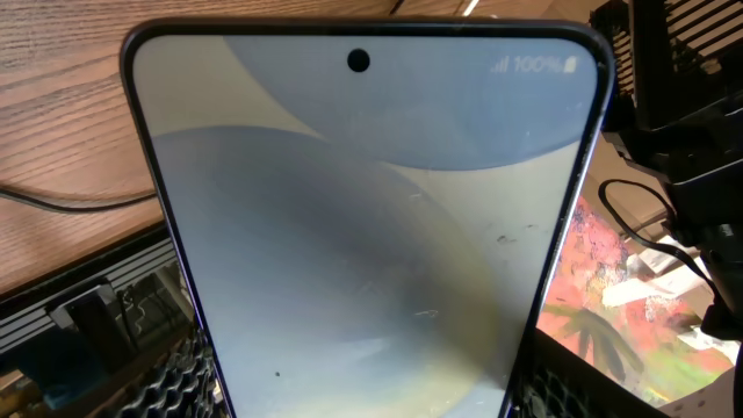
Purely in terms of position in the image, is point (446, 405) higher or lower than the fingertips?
lower

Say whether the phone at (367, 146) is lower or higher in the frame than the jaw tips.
higher

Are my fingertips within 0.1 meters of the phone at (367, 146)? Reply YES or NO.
YES

